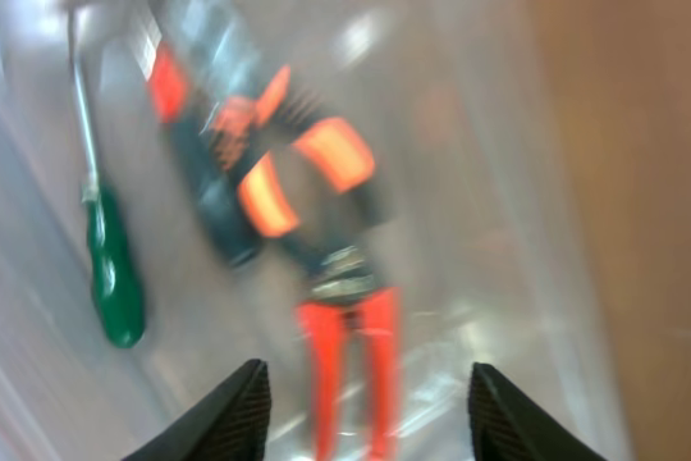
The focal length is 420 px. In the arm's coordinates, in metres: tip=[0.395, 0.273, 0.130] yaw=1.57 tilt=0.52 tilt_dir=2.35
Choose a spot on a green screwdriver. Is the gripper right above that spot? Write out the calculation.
Green screwdriver: at (118, 293)
Going straight down, the gripper lands at: (273, 278)
Error right in the picture ≈ -0.069 m
Error up in the picture ≈ -0.001 m
Picture right, in the arm's axes = (cos(yaw), sin(yaw)) = (cos(1.57), sin(1.57)) = (0.001, 1.000)
Picture up, in the arm's axes = (-sin(yaw), cos(yaw)) = (-1.000, 0.001)
Move = error right × picture right + error up × picture up = -0.069 × (0.001, 1.000) + (-0.001) × (-1.000, 0.001) = (0.001, -0.069) m
New position = tip + move = (0.395, 0.273) + (0.001, -0.069) = (0.396, 0.204) m
Length of the move = √(0.001² + (-0.069)²) = 0.069 m
Lined up (within 0.02 m)? 0.069 ≥ 0.02, so no
